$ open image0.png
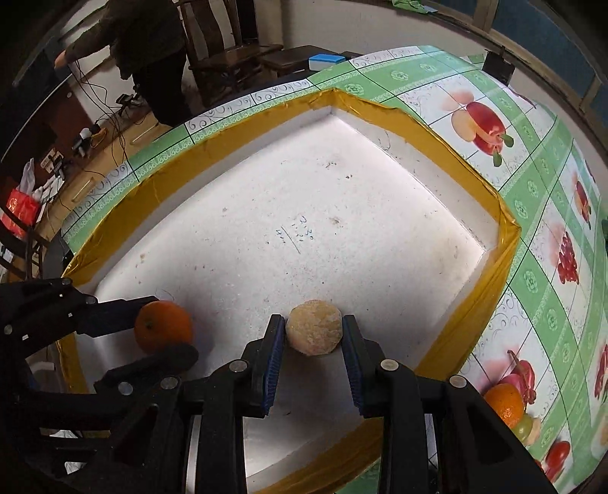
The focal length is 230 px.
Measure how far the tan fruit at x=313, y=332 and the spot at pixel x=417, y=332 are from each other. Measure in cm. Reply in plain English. ~6.4 centimeters
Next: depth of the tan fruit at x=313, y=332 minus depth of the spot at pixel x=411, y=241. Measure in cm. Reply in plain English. -3.3 centimeters, approximately.
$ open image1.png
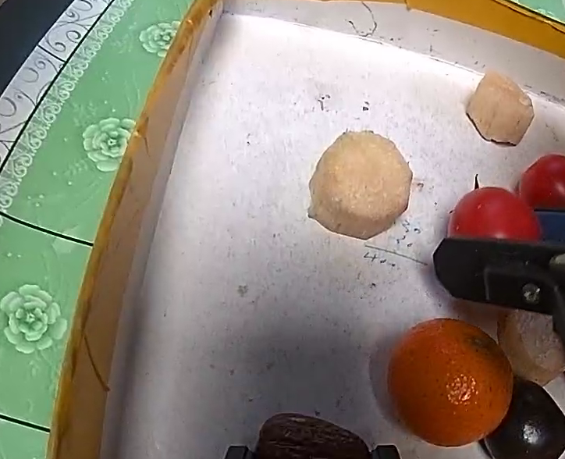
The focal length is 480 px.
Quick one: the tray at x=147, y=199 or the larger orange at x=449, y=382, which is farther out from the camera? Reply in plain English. Probably the tray.
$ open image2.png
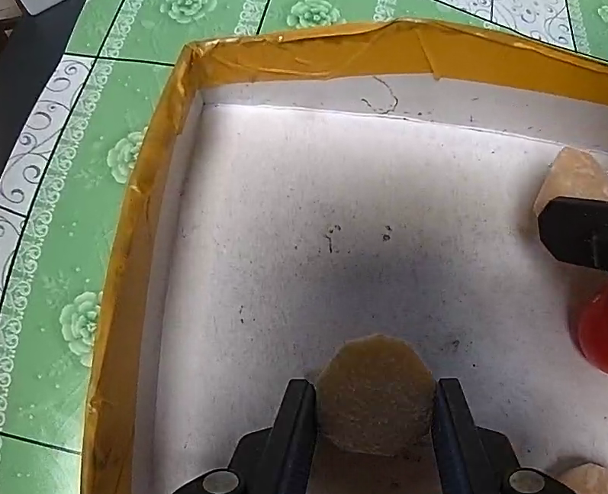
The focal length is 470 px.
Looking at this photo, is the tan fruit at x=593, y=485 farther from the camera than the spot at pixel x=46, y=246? nope
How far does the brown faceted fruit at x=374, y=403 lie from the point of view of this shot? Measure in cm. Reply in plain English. I'd estimate 10.8 centimeters.
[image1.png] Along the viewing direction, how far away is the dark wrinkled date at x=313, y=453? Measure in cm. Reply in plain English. Roughly 10.4 centimeters from the viewpoint.
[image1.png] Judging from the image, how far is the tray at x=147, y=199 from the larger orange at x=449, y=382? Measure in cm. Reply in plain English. I'd say 9.6 centimeters.
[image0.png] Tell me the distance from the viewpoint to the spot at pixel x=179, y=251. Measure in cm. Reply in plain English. About 14.1 centimeters from the camera.
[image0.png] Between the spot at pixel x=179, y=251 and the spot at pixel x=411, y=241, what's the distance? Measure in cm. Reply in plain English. Just about 15.7 centimeters.
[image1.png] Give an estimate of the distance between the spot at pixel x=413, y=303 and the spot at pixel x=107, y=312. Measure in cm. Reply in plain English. Just about 9.2 centimeters.
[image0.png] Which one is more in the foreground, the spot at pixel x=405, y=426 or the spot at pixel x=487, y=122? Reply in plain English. Going with the spot at pixel x=405, y=426.
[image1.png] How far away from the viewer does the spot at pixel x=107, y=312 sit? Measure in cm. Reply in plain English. About 10.9 centimeters from the camera.
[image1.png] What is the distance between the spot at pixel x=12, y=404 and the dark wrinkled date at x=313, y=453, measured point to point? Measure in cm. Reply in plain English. approx 8.4 centimeters
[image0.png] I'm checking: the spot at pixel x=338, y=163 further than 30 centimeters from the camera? nope
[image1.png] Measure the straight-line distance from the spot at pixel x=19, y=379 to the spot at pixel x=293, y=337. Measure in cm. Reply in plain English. Somewhere around 8.2 centimeters.
